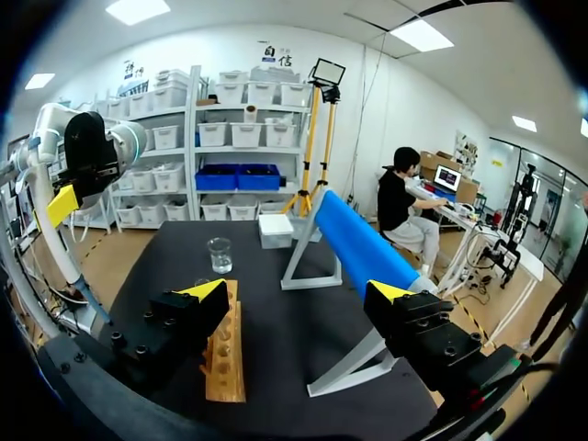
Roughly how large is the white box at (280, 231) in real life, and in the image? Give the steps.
Actual size: about 11.0 cm
Opposite edges: (259, 231), (293, 231)
Apparent size = 293 - 259 = 34 px
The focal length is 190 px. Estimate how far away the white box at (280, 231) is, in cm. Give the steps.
Distance from the camera = focal length * actual size / apparent size = 190 * 11.0 / 34 = 61.5 cm
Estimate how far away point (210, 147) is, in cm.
164.2
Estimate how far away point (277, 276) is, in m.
0.518
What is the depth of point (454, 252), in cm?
205.8
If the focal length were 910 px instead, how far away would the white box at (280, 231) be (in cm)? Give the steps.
Distance from the camera = focal length * actual size / apparent size = 910 * 11.0 / 34 = 294.4 cm
